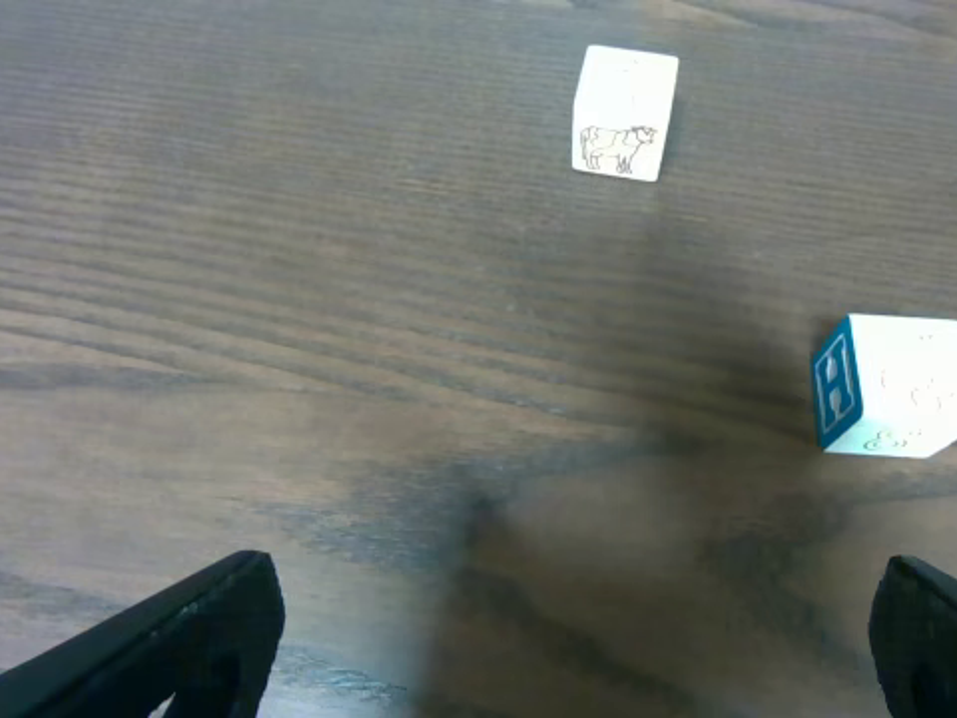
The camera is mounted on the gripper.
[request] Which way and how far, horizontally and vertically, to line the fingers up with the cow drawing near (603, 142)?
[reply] Right by 1.1 cm, up by 4.3 cm.
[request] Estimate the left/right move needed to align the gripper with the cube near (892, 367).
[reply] Right by 8.3 cm.
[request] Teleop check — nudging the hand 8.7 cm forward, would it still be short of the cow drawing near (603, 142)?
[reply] Yes.
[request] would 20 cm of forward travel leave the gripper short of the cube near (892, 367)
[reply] No.
